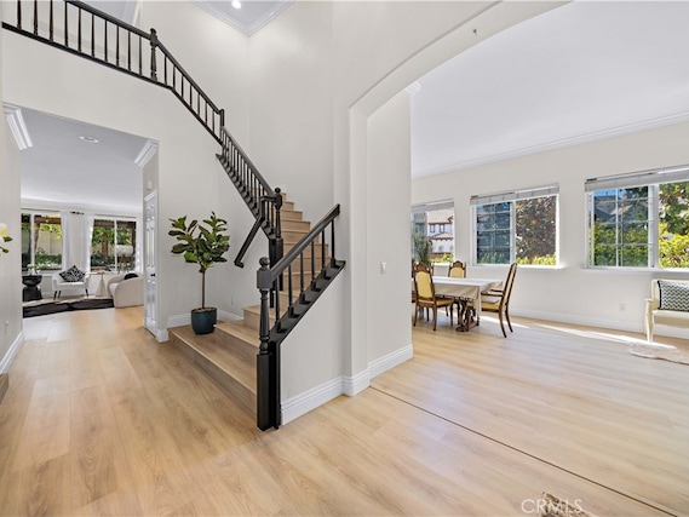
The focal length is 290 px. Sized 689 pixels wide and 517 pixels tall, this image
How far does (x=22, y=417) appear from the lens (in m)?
2.23

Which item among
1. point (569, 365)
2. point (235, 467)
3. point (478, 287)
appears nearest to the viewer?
point (235, 467)

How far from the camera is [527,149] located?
5288 millimetres

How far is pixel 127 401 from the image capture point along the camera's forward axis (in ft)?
8.08

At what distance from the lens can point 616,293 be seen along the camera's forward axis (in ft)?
15.0

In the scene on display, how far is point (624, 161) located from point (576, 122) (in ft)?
3.44

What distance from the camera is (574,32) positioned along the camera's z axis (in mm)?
2577

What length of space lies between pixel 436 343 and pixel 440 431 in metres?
2.05

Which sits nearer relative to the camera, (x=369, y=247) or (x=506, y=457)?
(x=506, y=457)

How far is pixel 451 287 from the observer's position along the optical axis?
4549 millimetres

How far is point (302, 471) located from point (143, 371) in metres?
2.33

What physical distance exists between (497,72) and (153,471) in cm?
449

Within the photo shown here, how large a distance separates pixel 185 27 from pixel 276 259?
4.05 metres

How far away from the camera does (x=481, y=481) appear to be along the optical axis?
5.26 feet

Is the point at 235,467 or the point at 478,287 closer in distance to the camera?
the point at 235,467

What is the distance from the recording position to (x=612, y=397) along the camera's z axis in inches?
96.8

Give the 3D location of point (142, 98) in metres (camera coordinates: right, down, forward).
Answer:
(-2.75, -2.17, 4.00)

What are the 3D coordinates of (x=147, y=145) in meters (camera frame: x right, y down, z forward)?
(-2.82, -1.61, 4.21)

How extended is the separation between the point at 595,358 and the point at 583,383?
0.86 m

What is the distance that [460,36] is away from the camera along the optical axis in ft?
6.22

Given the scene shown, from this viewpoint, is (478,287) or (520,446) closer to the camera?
(520,446)

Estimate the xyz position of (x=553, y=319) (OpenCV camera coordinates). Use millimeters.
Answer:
(3724, 1073, 5156)

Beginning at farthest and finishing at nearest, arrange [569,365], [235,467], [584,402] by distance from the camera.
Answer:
[569,365]
[584,402]
[235,467]
